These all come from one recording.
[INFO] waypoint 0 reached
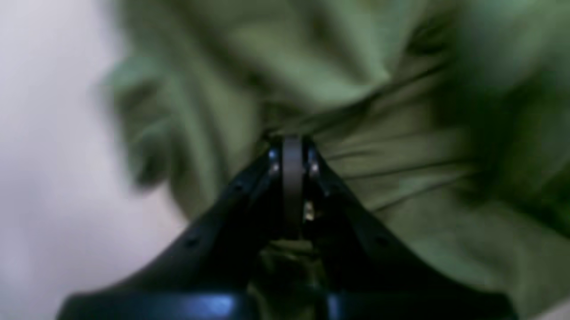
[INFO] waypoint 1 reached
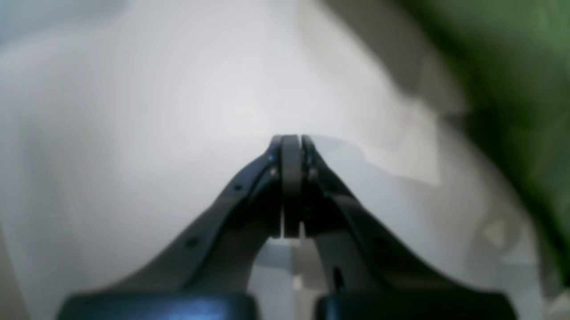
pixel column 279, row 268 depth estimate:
0.131 metres
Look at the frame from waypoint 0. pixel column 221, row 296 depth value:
0.041 metres
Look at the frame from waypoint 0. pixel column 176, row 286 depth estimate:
0.051 metres
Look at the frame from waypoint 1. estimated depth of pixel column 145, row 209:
0.143 metres
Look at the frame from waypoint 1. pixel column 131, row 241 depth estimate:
0.148 metres
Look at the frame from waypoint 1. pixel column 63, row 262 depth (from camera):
0.161 metres
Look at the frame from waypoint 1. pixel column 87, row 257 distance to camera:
0.157 metres
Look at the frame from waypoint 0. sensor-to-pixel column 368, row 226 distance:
0.068 metres
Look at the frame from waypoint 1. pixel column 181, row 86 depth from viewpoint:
0.125 metres
